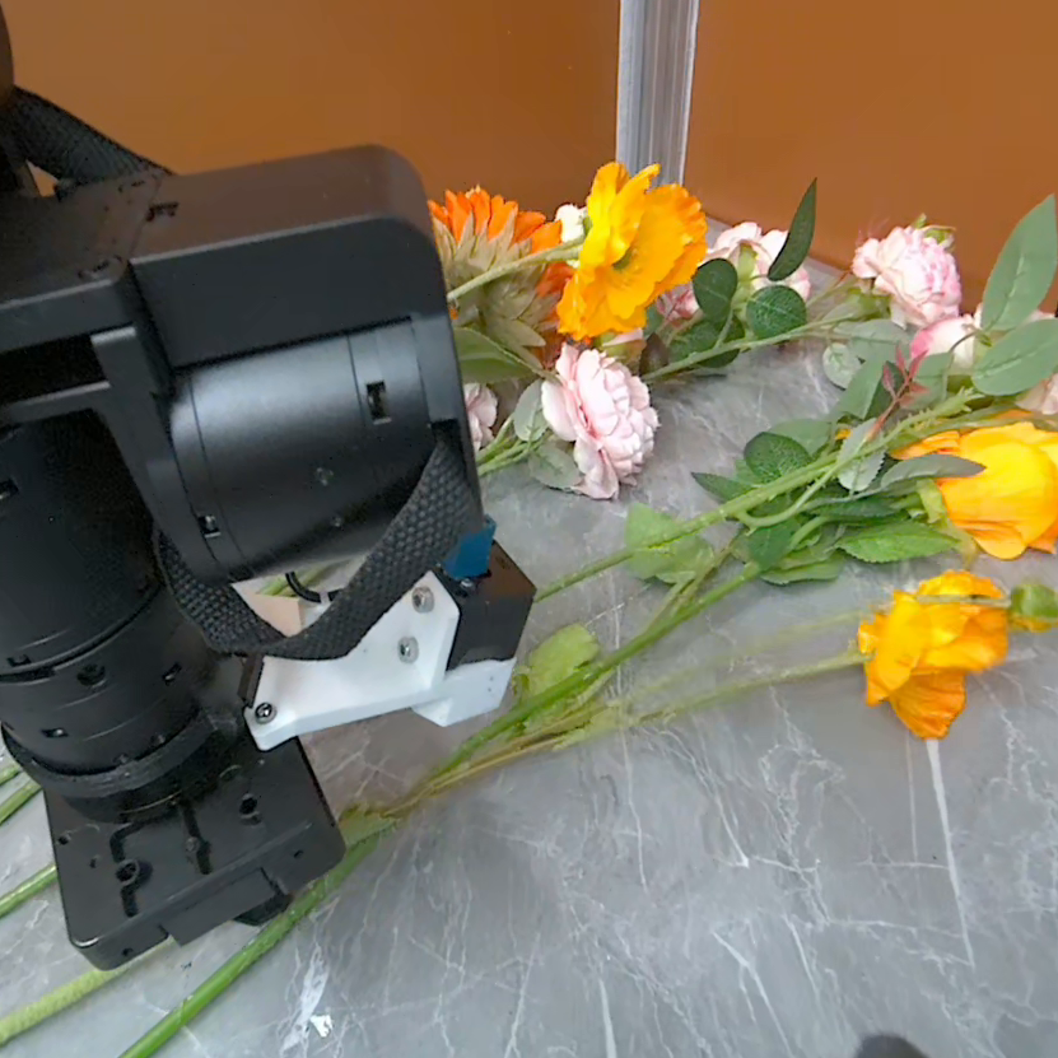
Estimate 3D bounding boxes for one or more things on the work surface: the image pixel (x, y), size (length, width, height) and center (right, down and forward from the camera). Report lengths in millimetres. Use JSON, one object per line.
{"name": "yellow flower", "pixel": [919, 652], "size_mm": [54, 35, 41], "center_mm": [155, 49, 346]}

